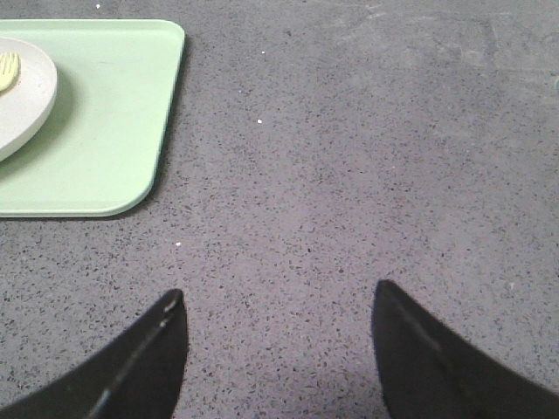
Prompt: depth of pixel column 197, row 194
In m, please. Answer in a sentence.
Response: It's roughly 0.340 m from the lens.

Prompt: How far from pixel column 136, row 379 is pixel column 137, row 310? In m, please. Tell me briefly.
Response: About 0.218 m.

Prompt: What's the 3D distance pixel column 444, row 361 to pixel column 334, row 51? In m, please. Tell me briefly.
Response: 0.435 m or so.

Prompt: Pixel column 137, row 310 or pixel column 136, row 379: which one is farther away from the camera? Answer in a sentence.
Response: Pixel column 137, row 310 is deeper.

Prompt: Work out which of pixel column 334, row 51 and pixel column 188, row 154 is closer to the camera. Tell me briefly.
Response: Closer: pixel column 188, row 154

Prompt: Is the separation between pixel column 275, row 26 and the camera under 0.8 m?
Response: yes

